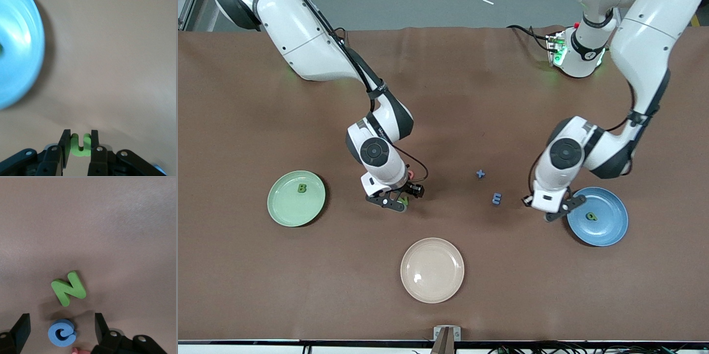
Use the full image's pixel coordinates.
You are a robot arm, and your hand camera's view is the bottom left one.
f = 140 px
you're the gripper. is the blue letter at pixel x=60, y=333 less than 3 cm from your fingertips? Yes
